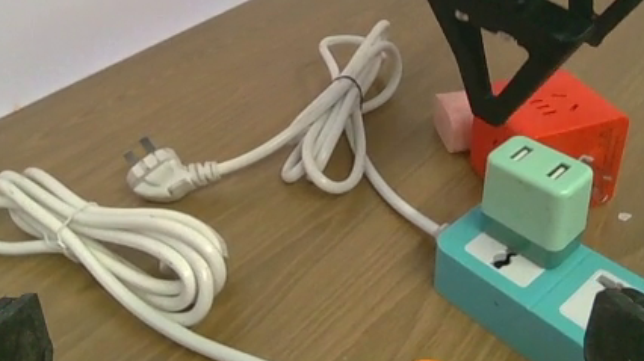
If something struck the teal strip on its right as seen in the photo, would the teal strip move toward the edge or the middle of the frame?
the middle
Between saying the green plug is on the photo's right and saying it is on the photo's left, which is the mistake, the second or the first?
the second
